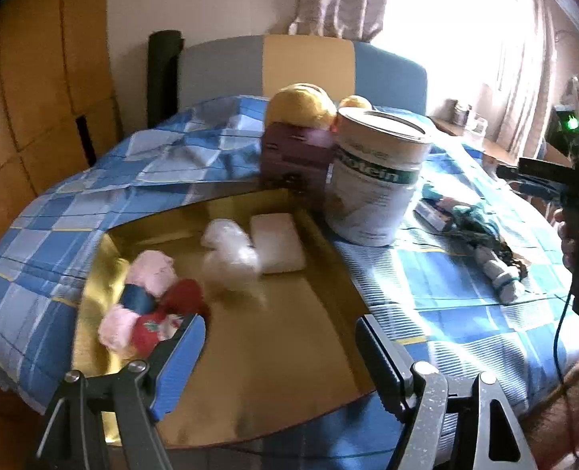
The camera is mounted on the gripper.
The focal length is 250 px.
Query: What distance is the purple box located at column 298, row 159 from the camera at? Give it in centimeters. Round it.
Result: About 32 cm
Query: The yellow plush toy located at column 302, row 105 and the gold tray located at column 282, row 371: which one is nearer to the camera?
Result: The gold tray
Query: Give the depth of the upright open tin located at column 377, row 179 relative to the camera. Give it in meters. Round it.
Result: About 0.26 m
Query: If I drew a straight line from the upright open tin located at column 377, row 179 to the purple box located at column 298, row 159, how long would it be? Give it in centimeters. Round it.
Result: About 11 cm
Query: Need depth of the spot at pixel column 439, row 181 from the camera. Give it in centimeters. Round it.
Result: About 52 cm
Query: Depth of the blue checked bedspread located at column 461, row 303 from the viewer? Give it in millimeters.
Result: About 255 mm
